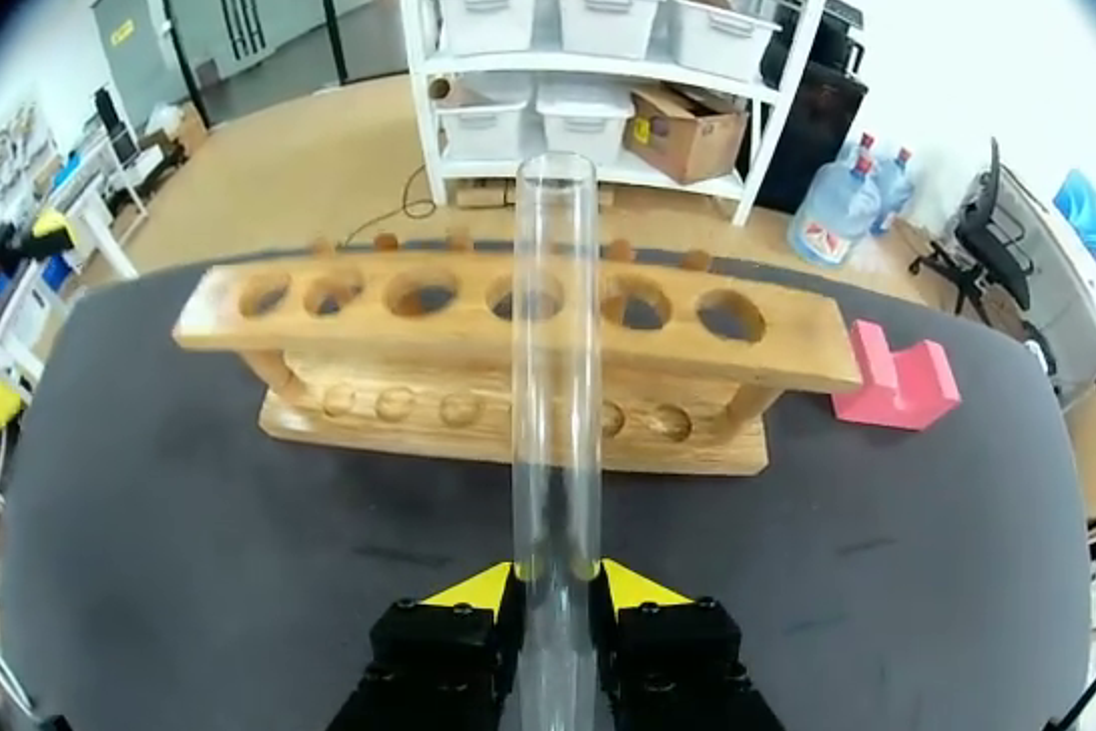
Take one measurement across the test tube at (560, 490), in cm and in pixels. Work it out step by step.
True span ≈ 2.0 cm
Edge pixels: (514, 490), (599, 490)
Span in pixels = 599 − 514 = 85 px
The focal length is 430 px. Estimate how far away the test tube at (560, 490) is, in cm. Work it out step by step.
Distance = focal length × true span / span in pixels = 430 × 2.0 / 85 = 10.1 cm
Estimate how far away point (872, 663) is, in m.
0.141
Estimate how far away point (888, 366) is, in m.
0.175
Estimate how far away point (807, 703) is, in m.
0.135
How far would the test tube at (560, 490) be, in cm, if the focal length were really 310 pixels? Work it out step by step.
Distance = focal length × true span / span in pixels = 310 × 2.0 / 85 = 7.3 cm
